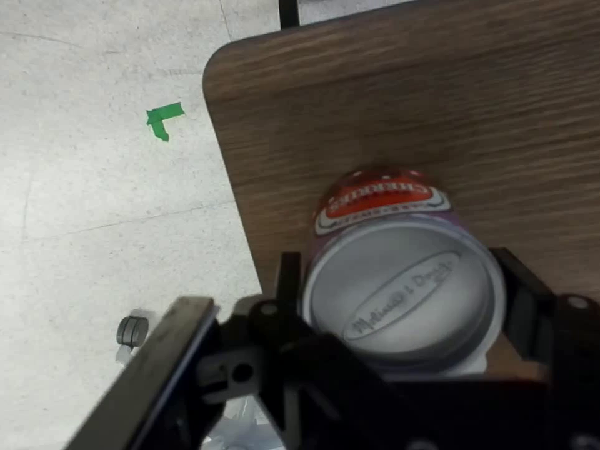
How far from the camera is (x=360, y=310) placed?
14.5 centimetres

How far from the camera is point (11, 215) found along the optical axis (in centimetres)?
102.7

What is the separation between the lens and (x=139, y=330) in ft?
3.653

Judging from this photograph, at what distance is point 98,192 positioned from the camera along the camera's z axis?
980 mm

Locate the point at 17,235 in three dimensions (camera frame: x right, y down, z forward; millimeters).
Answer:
(-626, 23, 1049)

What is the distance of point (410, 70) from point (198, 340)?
114mm

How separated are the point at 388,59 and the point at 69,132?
921mm

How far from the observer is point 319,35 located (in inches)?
6.17

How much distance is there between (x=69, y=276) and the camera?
108.3 cm

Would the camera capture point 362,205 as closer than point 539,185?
Yes

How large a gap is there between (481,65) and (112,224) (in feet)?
3.202

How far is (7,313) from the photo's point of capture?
1.152 m

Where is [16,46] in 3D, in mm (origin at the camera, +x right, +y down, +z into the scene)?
(-520, -329, 869)

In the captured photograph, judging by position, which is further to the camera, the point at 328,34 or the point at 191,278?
the point at 191,278

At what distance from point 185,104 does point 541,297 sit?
843 millimetres

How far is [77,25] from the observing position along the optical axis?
84.1 cm

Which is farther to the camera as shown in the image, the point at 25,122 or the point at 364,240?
the point at 25,122
